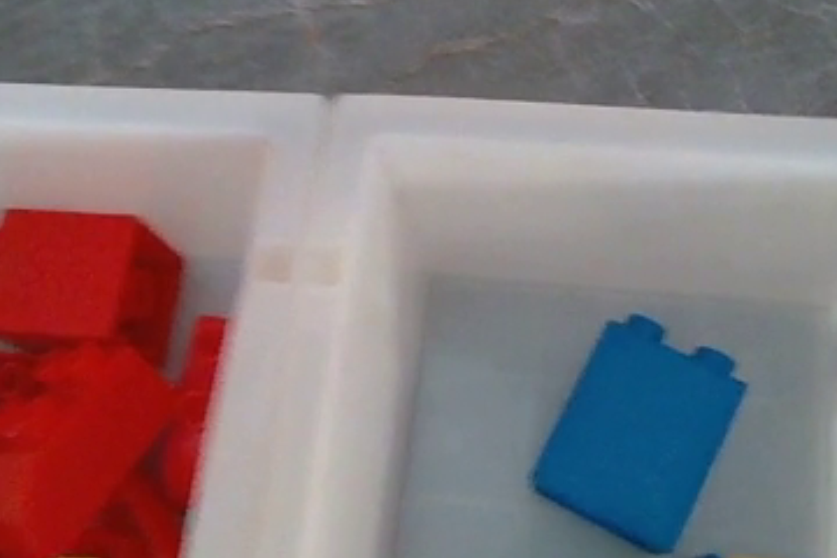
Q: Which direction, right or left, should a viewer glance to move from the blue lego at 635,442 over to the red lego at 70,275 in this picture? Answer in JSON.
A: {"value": "left"}
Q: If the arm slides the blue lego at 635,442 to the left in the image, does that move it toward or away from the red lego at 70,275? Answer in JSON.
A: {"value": "toward"}
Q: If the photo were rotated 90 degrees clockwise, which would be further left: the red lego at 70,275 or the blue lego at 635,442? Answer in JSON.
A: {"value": "the blue lego"}
